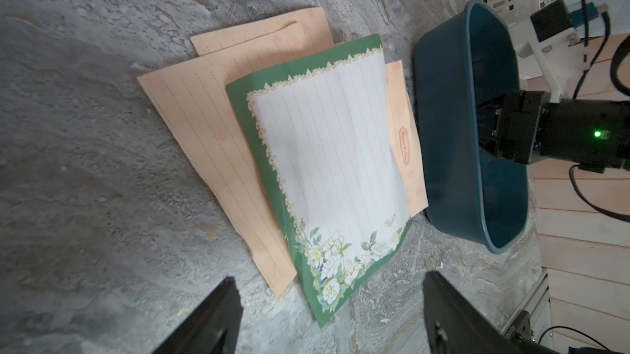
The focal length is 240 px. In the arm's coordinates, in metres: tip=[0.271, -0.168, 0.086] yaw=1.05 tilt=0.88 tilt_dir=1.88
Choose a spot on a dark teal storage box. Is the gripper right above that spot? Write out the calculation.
Dark teal storage box: at (464, 55)
Where the gripper would land: (264, 247)
Error right in the image ≈ 0.161 m
Error up in the image ≈ 0.143 m
Image right, in the arm's axes = (cos(yaw), sin(yaw)) = (cos(1.05), sin(1.05)) = (0.498, 0.867)
Image up, in the arm's axes = (-sin(yaw), cos(yaw)) = (-0.867, 0.498)
Move = error right × image right + error up × image up = 0.161 × (0.498, 0.867) + 0.143 × (-0.867, 0.498) = (-0.044, 0.211) m
New position = tip + move = (0.271, -0.168) + (-0.044, 0.211) = (0.227, 0.043) m
Distance to move = √((-0.044)² + 0.211²) = 0.216 m
Lined up (within 0.02 m)? 0.216 ≥ 0.02, so no
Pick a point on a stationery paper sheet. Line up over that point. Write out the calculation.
Stationery paper sheet: at (185, 88)
Where the gripper would land: (264, 247)
Error right in the image ≈ -0.048 m
Error up in the image ≈ 0.083 m
Image right, in the arm's axes = (cos(yaw), sin(yaw)) = (cos(1.05), sin(1.05)) = (0.498, 0.867)
Image up, in the arm's axes = (-sin(yaw), cos(yaw)) = (-0.867, 0.498)
Move = error right × image right + error up × image up = -0.048 × (0.498, 0.867) + 0.083 × (-0.867, 0.498) = (-0.096, 0.000) m
New position = tip + move = (0.271, -0.168) + (-0.096, 0.000) = (0.175, -0.168) m
Distance to move = √((-0.096)² + 0.000²) = 0.096 m
Lined up already (within 0.02 m)? 0.096 ≥ 0.02, so no
